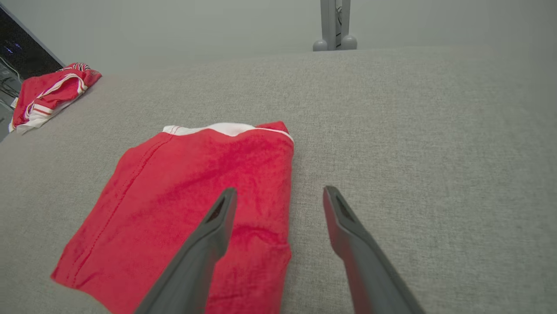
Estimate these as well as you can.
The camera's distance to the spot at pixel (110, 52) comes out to seven hundred nineteen millimetres.
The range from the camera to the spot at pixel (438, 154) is one hundred seventy-five millimetres.
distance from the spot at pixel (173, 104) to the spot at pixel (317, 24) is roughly four hundred thirty-one millimetres
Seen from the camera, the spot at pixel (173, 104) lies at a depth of two hundred ninety-four millimetres.
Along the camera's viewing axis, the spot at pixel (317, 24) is five hundred twenty-three millimetres out.
